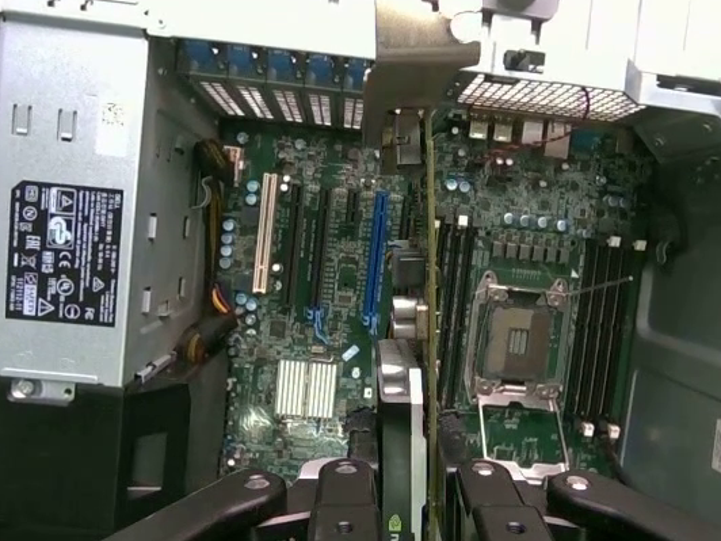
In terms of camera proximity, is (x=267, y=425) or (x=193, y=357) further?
(x=267, y=425)

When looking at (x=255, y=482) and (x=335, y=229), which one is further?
(x=335, y=229)

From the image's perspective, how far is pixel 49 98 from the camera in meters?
0.24

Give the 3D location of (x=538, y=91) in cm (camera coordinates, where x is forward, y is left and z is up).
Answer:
(30.2, -10.2, 10.2)

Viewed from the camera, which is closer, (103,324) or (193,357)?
(103,324)

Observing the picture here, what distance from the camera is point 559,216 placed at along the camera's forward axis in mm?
399

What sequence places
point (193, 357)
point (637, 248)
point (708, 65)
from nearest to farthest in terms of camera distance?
point (193, 357) → point (637, 248) → point (708, 65)

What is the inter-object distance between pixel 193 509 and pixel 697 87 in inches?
11.75

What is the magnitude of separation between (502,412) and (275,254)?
8.25 inches

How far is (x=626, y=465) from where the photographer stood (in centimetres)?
40.1

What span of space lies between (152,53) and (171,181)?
0.07 meters

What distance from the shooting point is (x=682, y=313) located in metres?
0.36

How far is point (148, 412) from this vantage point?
0.27 metres

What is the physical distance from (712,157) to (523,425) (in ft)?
0.74

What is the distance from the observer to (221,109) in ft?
1.18

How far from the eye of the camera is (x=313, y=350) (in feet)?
1.30

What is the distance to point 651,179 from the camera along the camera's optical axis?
1.315 feet

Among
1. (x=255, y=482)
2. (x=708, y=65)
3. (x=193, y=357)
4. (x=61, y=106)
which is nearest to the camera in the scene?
(x=255, y=482)

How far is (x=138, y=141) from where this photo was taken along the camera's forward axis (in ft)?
0.81

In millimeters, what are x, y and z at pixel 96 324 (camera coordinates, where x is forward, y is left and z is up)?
(250, 123, -25)

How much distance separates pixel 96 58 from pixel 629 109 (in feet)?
0.96

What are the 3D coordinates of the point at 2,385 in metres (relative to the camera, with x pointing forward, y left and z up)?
(0.250, 0.167, -0.054)

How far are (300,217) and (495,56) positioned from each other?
0.19 m
